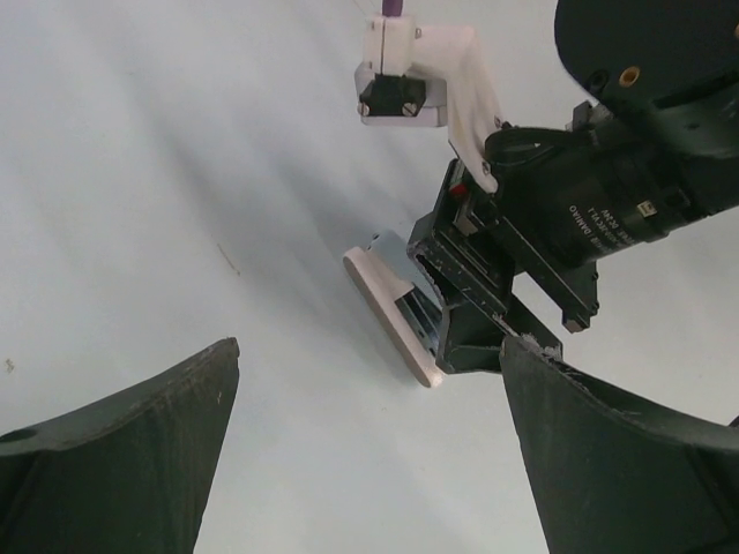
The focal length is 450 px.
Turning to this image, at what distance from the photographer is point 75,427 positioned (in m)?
0.08

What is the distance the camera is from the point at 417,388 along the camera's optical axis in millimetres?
307

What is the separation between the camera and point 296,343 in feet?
0.97

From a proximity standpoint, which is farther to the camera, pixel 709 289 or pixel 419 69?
pixel 709 289

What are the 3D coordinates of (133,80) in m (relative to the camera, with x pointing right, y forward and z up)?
(-0.162, 0.298, 0.138)

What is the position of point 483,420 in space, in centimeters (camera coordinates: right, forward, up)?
(7.8, 31.4, -9.7)

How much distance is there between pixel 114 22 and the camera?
301mm

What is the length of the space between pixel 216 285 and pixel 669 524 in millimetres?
270

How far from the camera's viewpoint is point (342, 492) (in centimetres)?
28.8

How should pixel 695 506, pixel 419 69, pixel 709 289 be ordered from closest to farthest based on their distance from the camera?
1. pixel 695 506
2. pixel 419 69
3. pixel 709 289

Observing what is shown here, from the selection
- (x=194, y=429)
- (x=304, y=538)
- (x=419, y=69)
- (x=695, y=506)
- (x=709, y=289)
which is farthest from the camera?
(x=709, y=289)

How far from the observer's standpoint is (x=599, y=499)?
0.08 m

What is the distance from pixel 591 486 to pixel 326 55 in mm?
328

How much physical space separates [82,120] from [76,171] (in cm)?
3.5

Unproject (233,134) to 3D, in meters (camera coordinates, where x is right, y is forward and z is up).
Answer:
(-0.096, 0.306, 0.103)

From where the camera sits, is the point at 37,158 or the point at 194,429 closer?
the point at 194,429

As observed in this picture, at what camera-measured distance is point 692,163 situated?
0.16 meters

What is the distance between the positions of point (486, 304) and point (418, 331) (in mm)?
101

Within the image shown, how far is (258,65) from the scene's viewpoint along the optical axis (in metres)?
0.32

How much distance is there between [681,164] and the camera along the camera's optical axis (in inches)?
6.23

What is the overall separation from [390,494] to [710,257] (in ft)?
1.08

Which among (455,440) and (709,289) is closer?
(455,440)

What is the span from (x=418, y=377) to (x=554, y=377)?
196mm
